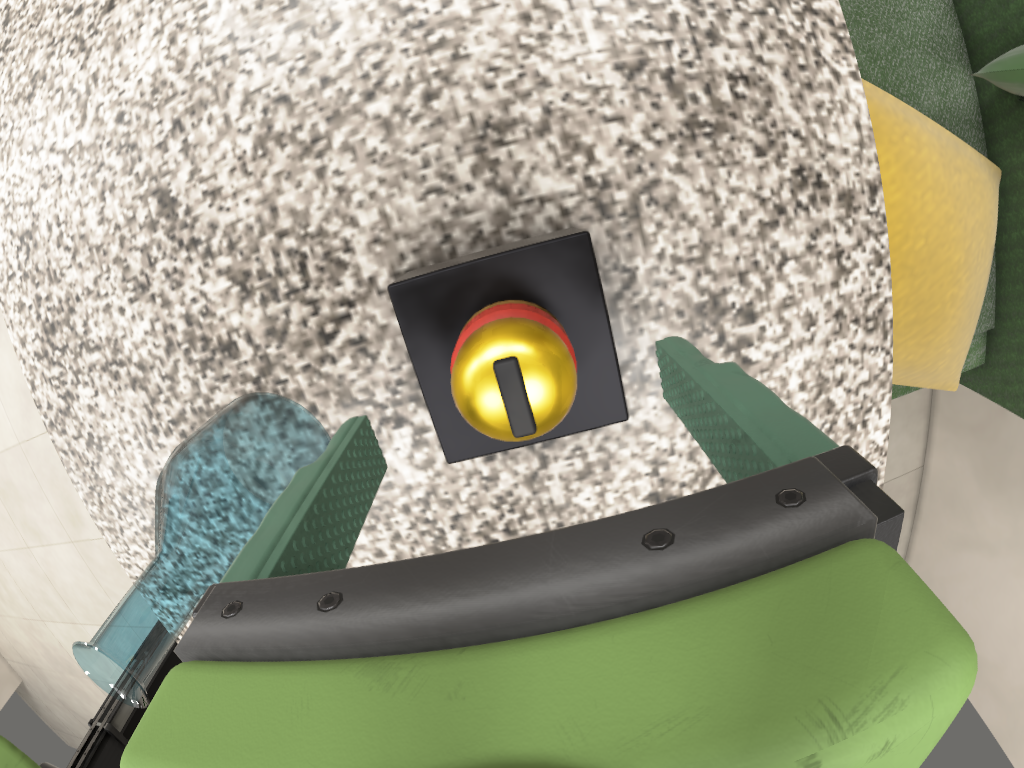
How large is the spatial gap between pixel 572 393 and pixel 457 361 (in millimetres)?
48

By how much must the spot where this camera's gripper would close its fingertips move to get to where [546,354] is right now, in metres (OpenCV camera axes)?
(0.012, -0.020, 0.007)

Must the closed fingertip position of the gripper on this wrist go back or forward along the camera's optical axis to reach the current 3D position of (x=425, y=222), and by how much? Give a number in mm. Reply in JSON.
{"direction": "forward", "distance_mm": 83}

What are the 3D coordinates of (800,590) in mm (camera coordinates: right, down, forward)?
(33, 24, 47)

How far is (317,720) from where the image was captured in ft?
0.15

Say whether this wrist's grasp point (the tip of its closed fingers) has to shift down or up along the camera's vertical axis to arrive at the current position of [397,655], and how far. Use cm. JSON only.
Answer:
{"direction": "down", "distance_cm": 2.7}

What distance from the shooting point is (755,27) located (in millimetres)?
224

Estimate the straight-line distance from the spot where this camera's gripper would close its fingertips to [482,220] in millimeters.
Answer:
131

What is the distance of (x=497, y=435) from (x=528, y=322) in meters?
0.05

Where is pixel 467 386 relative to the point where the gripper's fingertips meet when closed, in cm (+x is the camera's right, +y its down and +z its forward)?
(-1.9, -0.8, 1.1)

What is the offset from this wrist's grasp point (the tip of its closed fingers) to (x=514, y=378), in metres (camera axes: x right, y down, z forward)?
(0.000, -0.011, 0.004)

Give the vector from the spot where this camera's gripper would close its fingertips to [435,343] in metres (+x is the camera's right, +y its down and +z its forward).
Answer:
(-0.038, -0.028, 0.055)

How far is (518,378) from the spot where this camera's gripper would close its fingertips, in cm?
1.1

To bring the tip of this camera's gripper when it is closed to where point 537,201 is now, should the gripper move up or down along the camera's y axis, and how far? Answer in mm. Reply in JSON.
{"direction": "up", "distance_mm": 110}

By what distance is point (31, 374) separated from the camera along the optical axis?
0.30 meters

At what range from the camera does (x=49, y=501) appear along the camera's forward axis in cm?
147.6

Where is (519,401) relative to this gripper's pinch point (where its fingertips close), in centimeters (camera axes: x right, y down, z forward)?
(0.2, -0.2, 0.7)

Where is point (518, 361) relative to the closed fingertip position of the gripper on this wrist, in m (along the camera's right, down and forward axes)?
(0.001, -0.017, 0.003)

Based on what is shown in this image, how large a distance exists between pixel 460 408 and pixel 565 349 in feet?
0.16

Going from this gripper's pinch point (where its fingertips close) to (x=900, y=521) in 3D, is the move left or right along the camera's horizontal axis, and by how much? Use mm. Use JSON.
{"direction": "right", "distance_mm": 64}
